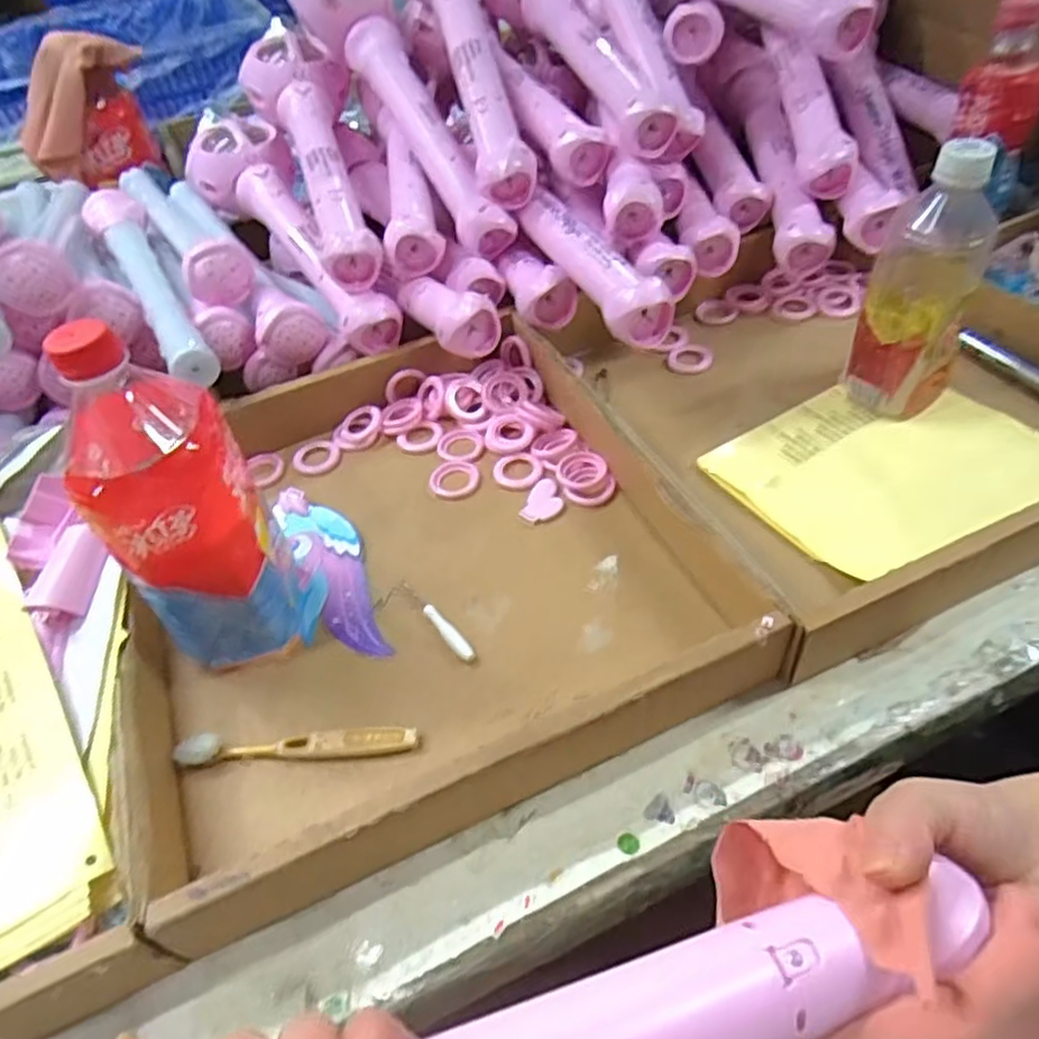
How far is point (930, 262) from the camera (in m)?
0.485
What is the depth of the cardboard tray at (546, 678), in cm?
49.6
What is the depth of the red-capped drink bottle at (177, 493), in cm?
42.1
